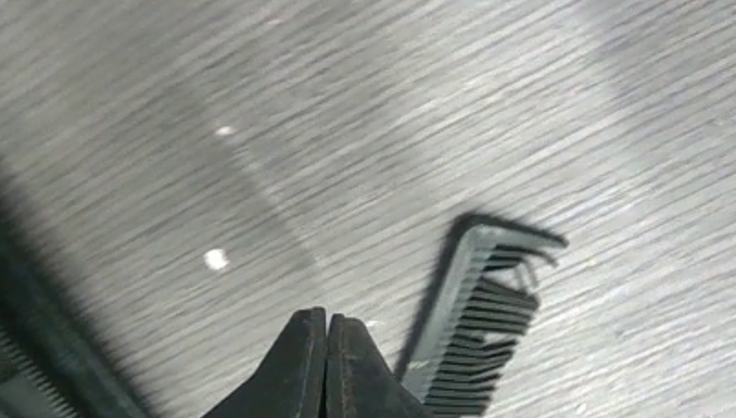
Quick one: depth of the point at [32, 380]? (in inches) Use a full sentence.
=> Along the camera's viewing axis, the point at [32, 380] is 6 inches out.
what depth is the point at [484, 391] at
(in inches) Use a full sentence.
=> Looking through the camera, the point at [484, 391] is about 7 inches away.
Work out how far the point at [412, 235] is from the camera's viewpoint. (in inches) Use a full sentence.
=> The z-distance from the camera to the point at [412, 235] is 6 inches.
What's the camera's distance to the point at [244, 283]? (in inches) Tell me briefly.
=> The point at [244, 283] is at a depth of 6 inches.
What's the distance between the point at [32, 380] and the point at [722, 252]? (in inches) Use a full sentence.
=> The distance separating the point at [32, 380] and the point at [722, 252] is roughly 6 inches.
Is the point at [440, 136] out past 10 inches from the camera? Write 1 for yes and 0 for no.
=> 0
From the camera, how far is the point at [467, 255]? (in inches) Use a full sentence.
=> The range from the camera to the point at [467, 255] is 7 inches.
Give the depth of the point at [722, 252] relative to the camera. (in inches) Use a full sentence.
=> The estimated depth of the point at [722, 252] from the camera is 7 inches.
